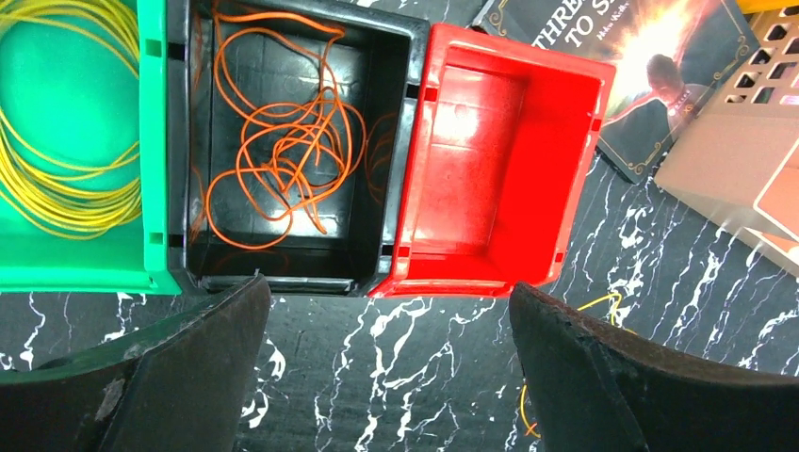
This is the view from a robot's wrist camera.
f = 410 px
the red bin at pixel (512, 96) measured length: 0.172 m.
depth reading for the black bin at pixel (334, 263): 0.292 m.
